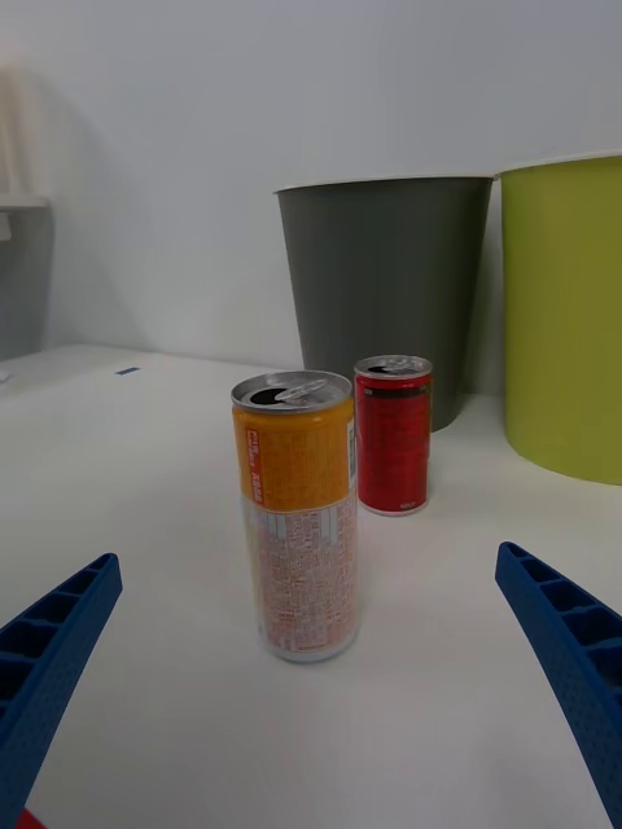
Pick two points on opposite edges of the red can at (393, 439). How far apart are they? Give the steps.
Actual span ≈ 11.4 cm
Edge pixels: (393, 355), (393, 514)
Apparent span = 514 - 355 = 159 px
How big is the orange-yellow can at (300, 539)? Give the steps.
Actual span ≈ 13.9 cm
Edge pixels: (291, 371), (308, 661)
Apparent span = √((308 - 291)² + (661 - 371)²) = 290 px
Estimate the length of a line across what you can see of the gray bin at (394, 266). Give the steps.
Actual span ≈ 16.5 cm
Edge pixels: (296, 303), (472, 303)
Apparent span = 472 - 296 = 176 px
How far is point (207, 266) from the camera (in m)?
0.764
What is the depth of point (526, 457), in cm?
43.5
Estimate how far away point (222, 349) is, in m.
0.804
